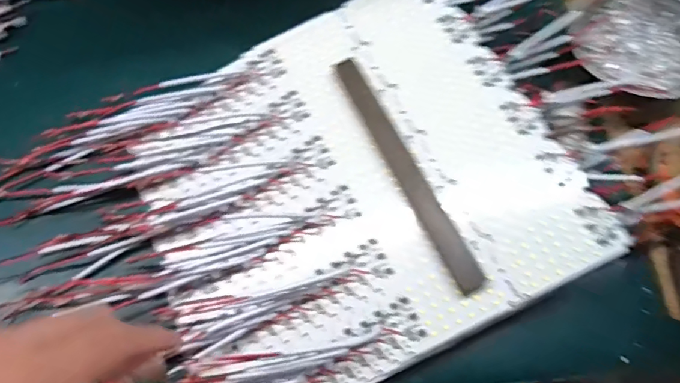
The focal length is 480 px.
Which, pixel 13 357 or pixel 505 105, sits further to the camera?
pixel 505 105

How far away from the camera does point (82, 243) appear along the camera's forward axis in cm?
37.7

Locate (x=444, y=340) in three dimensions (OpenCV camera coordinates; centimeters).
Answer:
(7.4, 10.6, 34.0)

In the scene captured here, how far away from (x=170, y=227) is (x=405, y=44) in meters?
0.25

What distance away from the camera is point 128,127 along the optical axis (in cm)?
41.8

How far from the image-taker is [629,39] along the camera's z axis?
47.9 centimetres

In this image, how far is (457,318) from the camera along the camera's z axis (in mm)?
341

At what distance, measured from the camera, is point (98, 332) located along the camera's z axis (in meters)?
0.21

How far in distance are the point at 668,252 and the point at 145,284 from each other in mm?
423

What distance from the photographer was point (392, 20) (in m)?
0.44

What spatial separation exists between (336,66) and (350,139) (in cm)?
6.9

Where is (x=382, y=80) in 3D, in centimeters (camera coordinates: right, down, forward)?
(3.6, -9.4, 41.6)

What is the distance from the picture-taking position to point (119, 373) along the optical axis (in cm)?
21.4

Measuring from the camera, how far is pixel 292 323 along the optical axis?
360 millimetres

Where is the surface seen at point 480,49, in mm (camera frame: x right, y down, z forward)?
(118, -119, 416)

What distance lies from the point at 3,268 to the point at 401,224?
0.32m

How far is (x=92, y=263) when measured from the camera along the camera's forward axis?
382mm

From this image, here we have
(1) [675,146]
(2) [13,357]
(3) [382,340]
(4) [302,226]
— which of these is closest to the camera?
(2) [13,357]

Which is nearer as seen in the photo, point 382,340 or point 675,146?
point 382,340

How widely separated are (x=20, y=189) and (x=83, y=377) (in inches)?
11.00

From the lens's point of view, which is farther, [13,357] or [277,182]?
[277,182]

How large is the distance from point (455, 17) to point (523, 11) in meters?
0.07

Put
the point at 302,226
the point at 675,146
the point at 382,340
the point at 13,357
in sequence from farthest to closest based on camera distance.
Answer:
the point at 675,146 → the point at 302,226 → the point at 382,340 → the point at 13,357
